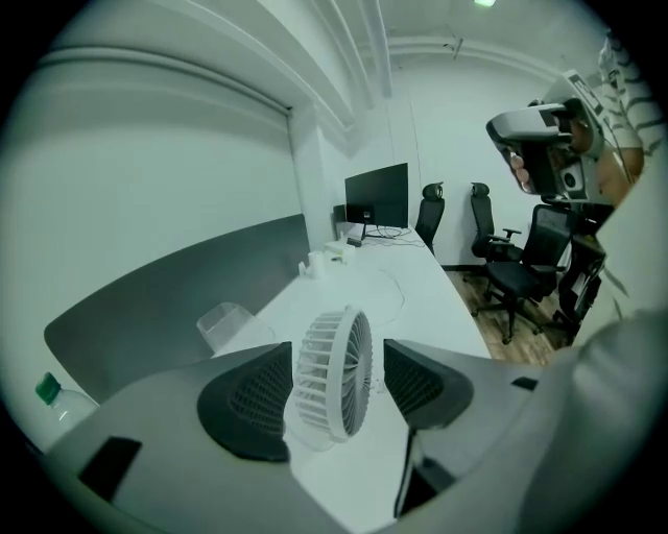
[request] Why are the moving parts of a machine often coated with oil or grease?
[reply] Lubricants reduce friction and wear between parts that rub against each other.
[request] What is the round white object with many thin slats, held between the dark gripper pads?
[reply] A small fan
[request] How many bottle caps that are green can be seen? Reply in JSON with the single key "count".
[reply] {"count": 1}
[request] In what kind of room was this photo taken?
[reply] An office
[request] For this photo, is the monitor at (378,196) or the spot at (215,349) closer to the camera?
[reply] The spot at (215,349)
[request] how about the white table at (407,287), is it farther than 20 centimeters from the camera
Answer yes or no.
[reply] Yes
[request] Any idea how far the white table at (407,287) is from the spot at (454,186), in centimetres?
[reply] 188.6 centimeters
